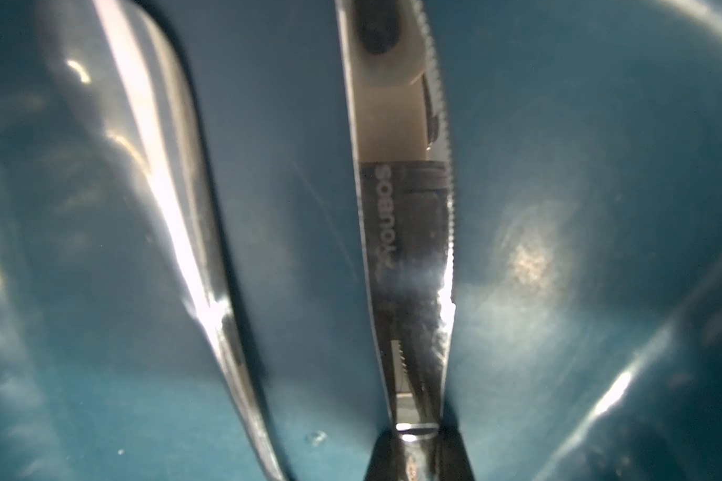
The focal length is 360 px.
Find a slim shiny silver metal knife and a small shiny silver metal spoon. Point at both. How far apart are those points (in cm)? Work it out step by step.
Slim shiny silver metal knife: pixel (419, 225), depth: about 5.9 cm
Small shiny silver metal spoon: pixel (114, 65), depth: about 4.7 cm
Offset in the image plane: about 4.5 cm
Depth offset = 5.9 - 4.7 = 1.2 cm
Straight-line distance = sqrt(offset in the image plane^2 + depth offset^2) = sqrt(4.5^2 + 1.2^2) = 4.7 cm
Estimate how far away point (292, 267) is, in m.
0.064
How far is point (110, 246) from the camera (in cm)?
6.1
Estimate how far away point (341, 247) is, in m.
0.062
